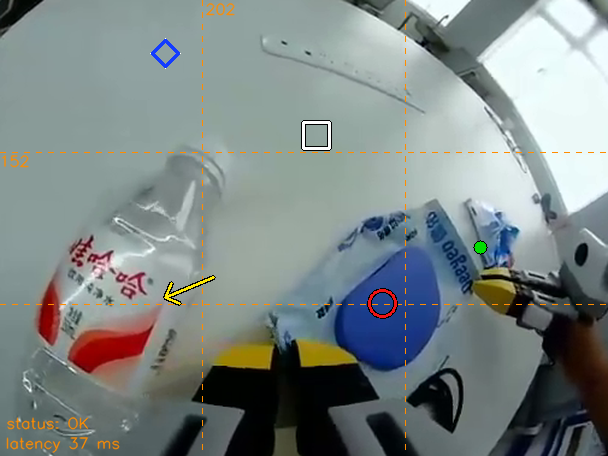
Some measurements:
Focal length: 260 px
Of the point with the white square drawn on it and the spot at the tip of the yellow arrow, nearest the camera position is the spot at the tip of the yellow arrow.
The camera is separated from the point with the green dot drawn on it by 27.9 centimetres.
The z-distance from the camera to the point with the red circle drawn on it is 15.7 centimetres.
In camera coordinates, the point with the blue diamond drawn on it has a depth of 17.2 centimetres.
